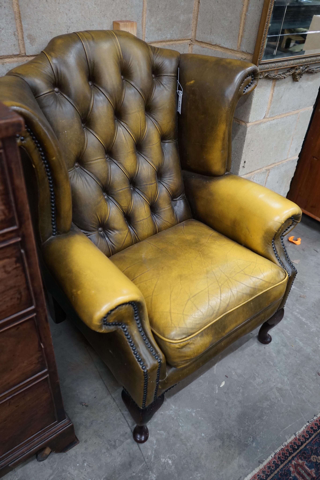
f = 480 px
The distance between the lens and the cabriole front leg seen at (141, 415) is 141 centimetres.
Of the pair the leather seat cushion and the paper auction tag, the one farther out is the paper auction tag.
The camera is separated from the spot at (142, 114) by 165 centimetres.
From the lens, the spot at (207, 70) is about 163 centimetres away.
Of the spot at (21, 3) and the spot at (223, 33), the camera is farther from the spot at (223, 33).
